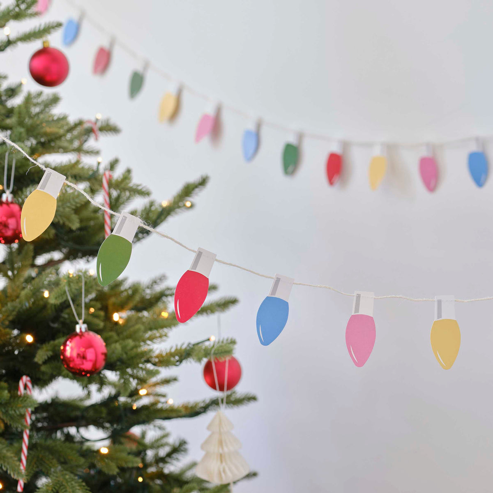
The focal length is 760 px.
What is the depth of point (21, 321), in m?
1.023
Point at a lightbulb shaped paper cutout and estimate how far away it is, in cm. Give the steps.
Position in the image: (361, 328)
Opposite edges: (358, 366), (363, 291)
Size in pixels = sqrt((363 - 358)**2 + (366 - 291)**2) = 75 px
True size ~ 8.9 cm
Distance from the camera = focal length * true size / size in pixels = 760 * 8.9 / 75 = 90.2 cm
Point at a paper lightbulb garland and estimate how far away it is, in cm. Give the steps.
Position in the image: (193, 286)
Opposite edges: (179, 322), (207, 251)
Size in pixels = sqrt((207 - 179)**2 + (322 - 251)**2) = 76 px
True size ~ 8.9 cm
Distance from the camera = focal length * true size / size in pixels = 760 * 8.9 / 76 = 89.0 cm
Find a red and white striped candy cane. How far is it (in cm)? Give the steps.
Position in the image: (106, 202)
Opposite edges: (106, 171), (107, 236)
Size in pixels = sqrt((107 - 106)**2 + (236 - 171)**2) = 65 px
True size ~ 9.2 cm
Distance from the camera = focal length * true size / size in pixels = 760 * 9.2 / 65 = 107.6 cm
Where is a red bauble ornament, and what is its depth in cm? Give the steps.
Position in the image: (84, 352)
Opposite edges: (80, 324), (86, 376)
Size in pixels = sqrt((86 - 80)**2 + (376 - 324)**2) = 52 px
True size ~ 6.6 cm
Distance from the camera = focal length * true size / size in pixels = 760 * 6.6 / 52 = 96.5 cm
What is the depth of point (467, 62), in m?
1.157
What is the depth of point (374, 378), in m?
1.317
